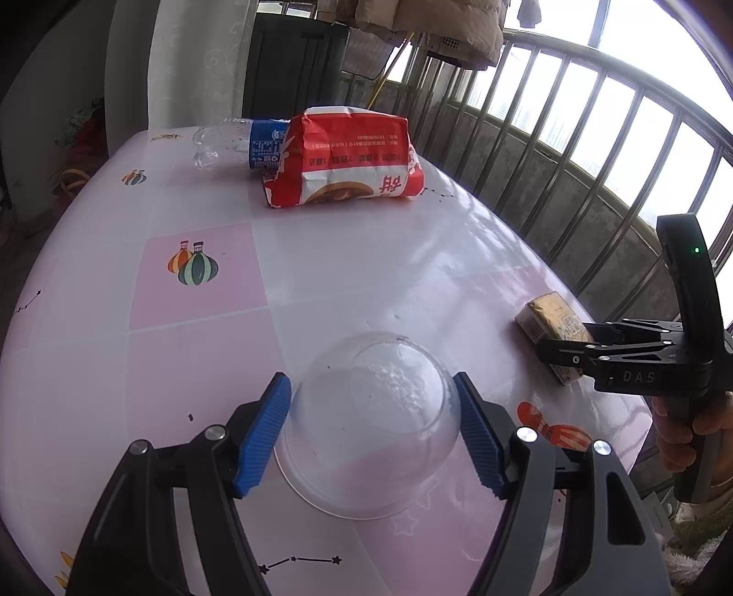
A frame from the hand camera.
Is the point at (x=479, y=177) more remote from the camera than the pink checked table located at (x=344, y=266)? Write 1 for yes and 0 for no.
1

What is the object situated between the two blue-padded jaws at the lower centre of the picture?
A clear, dome-shaped container

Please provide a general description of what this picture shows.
A table beside a railing holds several packages and containers, while two black grippers are positioned around objects on its surface.

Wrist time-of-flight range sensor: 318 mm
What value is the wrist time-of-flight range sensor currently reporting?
The wrist time-of-flight range sensor is reporting 318 mm.

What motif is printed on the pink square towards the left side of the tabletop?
Hot-air balloons

